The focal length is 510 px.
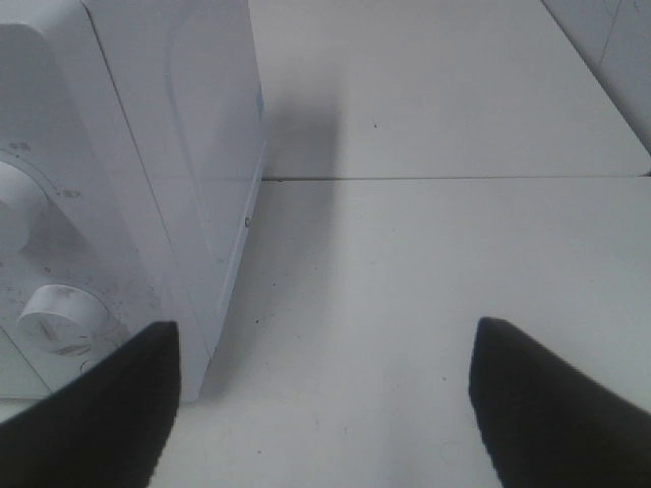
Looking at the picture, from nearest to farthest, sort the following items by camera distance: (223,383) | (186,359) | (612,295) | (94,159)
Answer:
(94,159)
(186,359)
(223,383)
(612,295)

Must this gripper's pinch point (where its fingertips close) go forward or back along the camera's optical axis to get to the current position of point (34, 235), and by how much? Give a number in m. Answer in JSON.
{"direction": "forward", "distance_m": 0.089}

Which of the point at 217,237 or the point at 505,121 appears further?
the point at 505,121

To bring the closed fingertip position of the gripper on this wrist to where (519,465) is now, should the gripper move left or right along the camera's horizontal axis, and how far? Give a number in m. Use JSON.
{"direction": "right", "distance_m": 0.037}

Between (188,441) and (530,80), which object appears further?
(530,80)

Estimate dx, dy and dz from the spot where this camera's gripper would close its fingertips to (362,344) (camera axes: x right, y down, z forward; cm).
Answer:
(2.6, 5.4, 24.2)

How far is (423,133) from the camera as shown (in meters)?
0.555

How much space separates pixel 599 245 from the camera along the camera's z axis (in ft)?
1.399

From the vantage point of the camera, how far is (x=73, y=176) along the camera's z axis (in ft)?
0.672

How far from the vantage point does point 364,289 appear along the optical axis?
399 millimetres

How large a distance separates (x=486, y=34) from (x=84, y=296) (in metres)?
0.669

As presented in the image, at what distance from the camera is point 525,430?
9.5 cm

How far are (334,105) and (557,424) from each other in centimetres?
55.4

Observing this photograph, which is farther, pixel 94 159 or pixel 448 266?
pixel 448 266

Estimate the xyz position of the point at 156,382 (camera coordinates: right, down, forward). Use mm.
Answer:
(-34, 32, 103)

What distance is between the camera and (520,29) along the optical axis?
0.736m

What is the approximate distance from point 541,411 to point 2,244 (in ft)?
0.685

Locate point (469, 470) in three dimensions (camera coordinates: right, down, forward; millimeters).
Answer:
(83, 142, 295)

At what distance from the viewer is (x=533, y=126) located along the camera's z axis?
1.822ft

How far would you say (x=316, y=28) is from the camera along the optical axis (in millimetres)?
773

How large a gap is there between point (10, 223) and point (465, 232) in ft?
1.130

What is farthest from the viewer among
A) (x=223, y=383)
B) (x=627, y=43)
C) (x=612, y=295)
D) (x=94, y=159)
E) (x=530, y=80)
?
(x=530, y=80)

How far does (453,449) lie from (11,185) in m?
0.269

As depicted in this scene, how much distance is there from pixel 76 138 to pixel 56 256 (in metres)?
0.071

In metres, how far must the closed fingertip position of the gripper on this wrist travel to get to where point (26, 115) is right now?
0.146

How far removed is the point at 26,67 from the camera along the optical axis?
0.174 metres

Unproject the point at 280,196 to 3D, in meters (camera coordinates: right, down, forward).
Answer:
(-0.044, -0.026, 0.489)
